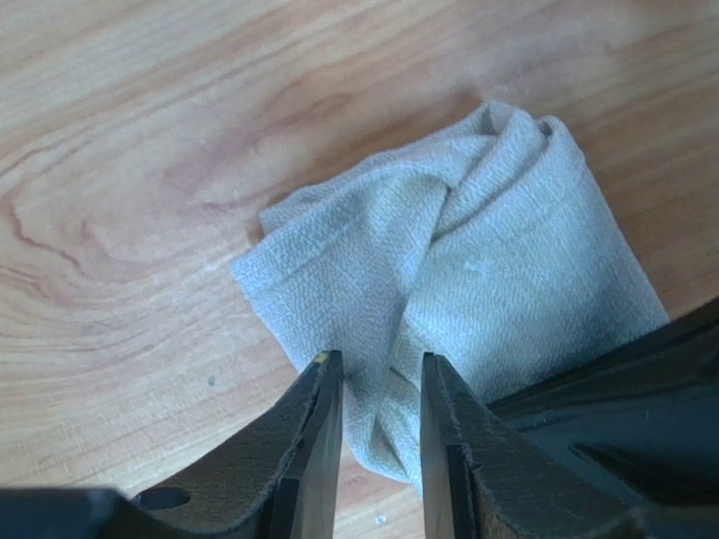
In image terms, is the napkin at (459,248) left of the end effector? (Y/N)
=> N
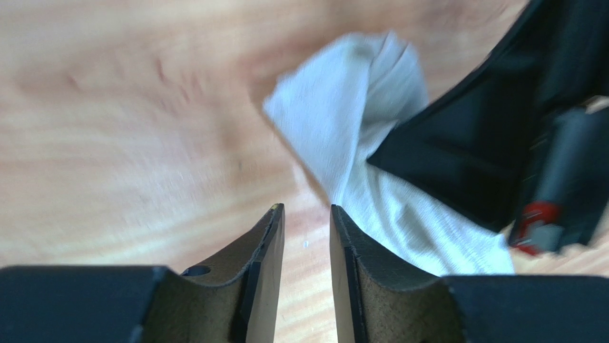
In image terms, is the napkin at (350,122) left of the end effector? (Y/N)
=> N
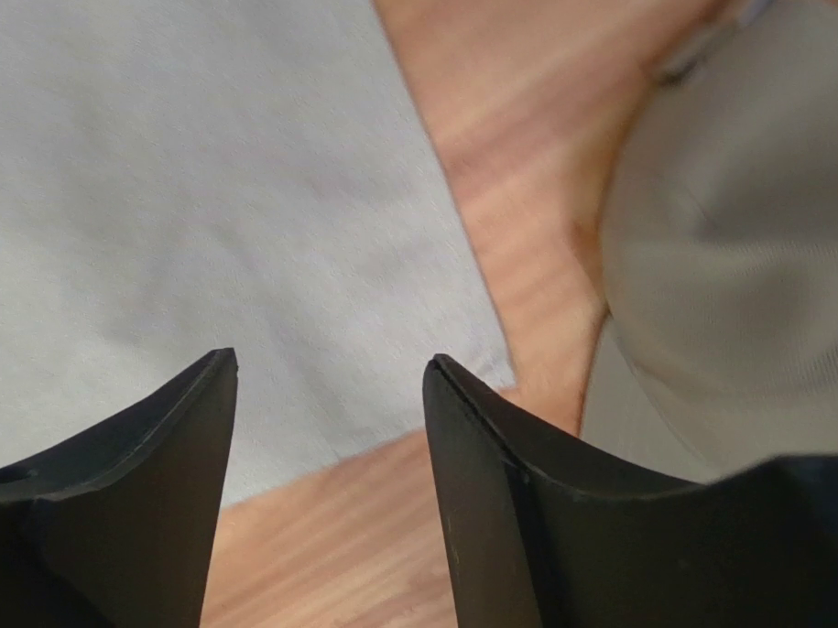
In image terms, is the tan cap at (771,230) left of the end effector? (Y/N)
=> N
